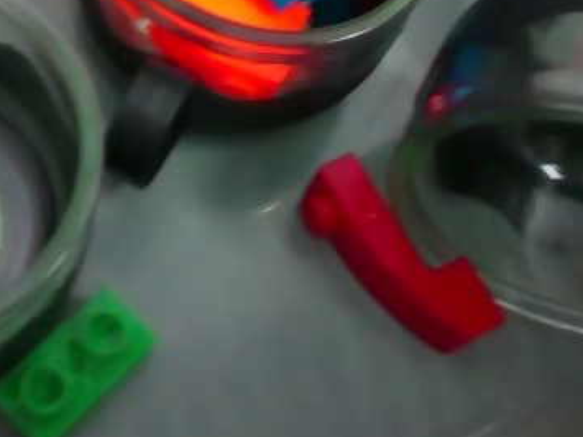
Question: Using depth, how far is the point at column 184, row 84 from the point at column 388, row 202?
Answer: 0.057 m

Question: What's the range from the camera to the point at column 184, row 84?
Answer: 0.202 m

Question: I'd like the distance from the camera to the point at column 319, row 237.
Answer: 0.233 m

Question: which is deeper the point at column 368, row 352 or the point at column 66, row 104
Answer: the point at column 368, row 352

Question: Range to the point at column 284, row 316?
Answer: 0.223 m

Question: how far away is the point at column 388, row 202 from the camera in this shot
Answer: 0.230 m

